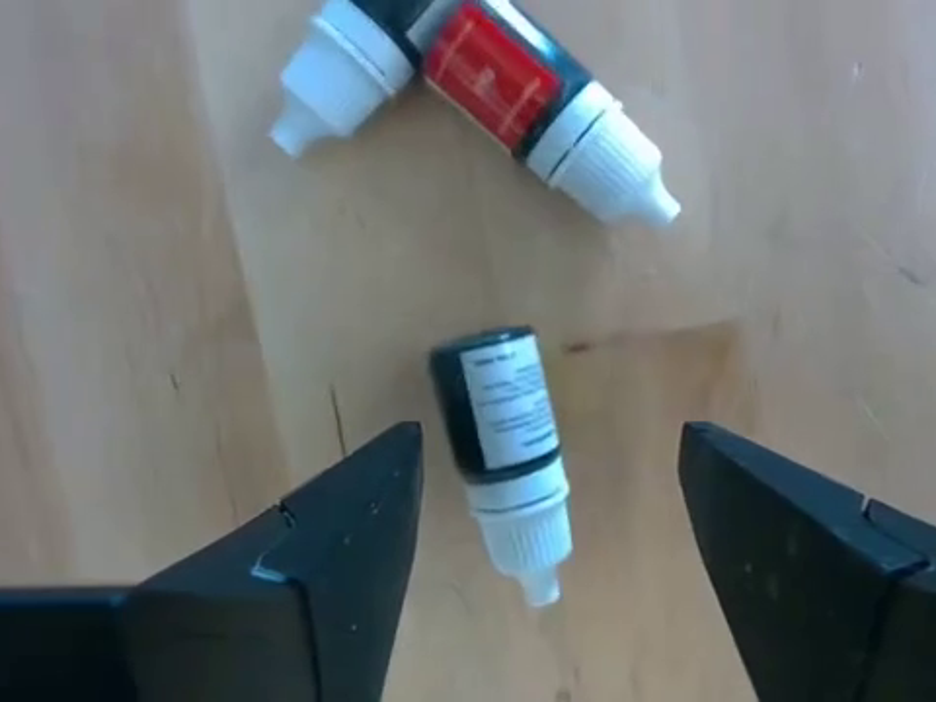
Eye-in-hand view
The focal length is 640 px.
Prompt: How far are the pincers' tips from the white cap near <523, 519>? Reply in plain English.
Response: Distance from the fingertips to the white cap near <523, 519>: 1.4 centimeters.

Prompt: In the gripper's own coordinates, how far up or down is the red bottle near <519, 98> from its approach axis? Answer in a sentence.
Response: In the end effector's frame, the vertical correction needed to align with the red bottle near <519, 98> is 5.8 centimeters up.

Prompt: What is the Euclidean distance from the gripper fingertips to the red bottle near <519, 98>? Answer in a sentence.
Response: The distance from the fingertips to the red bottle near <519, 98> is 5.9 centimeters.

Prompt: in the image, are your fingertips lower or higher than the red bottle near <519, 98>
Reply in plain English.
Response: In the image, the fingertips appear lower than the red bottle near <519, 98>.

